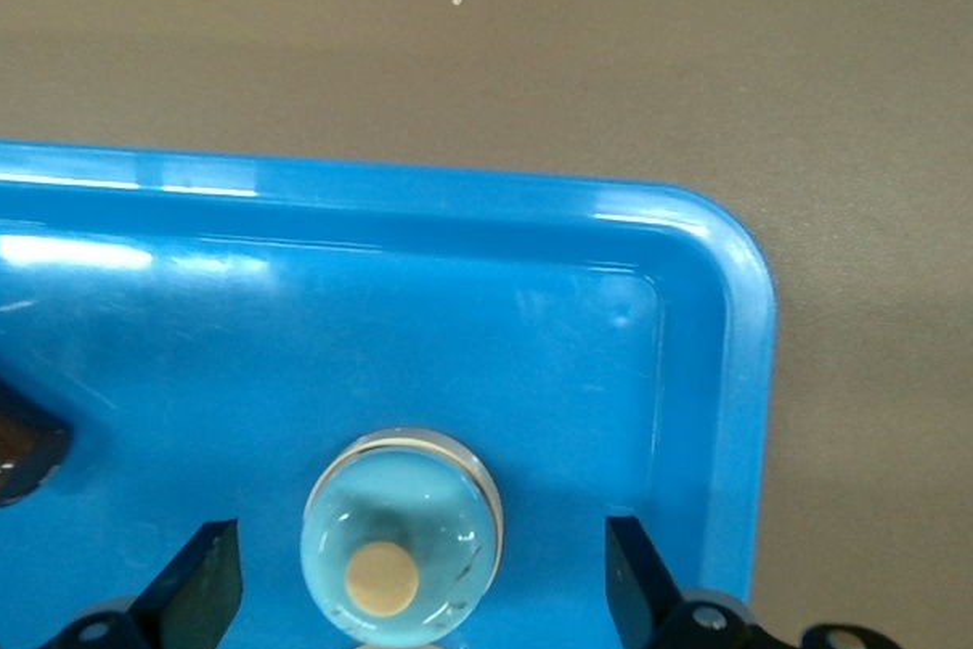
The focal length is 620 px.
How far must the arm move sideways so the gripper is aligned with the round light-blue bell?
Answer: Left 0.005 meters
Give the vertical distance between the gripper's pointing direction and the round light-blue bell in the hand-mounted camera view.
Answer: Down 0.007 meters
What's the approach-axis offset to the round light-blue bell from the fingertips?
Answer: 0.007 meters
